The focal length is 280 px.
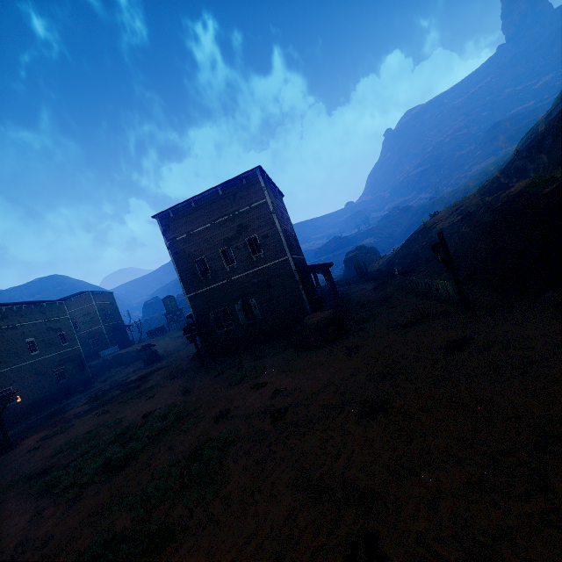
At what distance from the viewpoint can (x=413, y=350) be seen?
29.6ft

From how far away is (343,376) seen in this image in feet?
29.8

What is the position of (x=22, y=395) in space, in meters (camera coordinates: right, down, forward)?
(-24.68, 10.93, 26.81)

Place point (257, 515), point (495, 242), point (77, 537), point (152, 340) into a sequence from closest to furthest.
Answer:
point (257, 515), point (77, 537), point (495, 242), point (152, 340)

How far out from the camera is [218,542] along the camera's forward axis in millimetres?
4555

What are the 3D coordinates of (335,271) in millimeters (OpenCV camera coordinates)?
(15315, -2615, 79688)

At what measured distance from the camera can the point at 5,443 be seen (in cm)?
1692

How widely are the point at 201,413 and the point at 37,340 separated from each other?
1197 inches

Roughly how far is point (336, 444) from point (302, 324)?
378 inches

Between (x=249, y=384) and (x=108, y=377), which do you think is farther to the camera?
(x=108, y=377)

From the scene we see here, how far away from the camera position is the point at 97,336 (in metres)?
47.1

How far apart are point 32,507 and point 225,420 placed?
19.8 feet

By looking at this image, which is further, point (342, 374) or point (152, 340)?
point (152, 340)

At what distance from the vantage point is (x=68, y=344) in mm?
33938

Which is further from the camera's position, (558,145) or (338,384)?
(558,145)

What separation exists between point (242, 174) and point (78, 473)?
1660cm

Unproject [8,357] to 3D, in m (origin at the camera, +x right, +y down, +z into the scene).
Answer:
(-26.03, 7.34, 26.83)

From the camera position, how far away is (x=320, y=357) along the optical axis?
1182cm

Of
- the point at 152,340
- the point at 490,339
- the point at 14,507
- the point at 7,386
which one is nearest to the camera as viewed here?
the point at 490,339

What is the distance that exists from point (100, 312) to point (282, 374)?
47.9m

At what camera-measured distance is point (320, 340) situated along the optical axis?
13539 millimetres

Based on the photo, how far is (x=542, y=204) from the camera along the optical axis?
1003cm

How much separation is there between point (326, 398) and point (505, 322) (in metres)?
5.61
